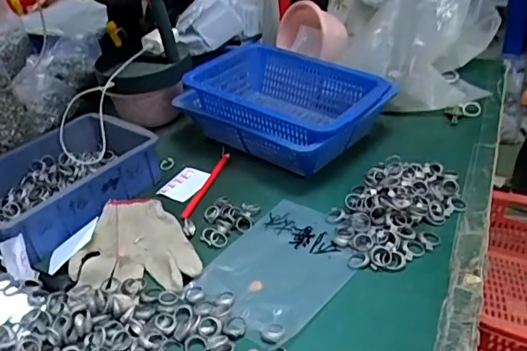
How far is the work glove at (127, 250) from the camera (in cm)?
60.0
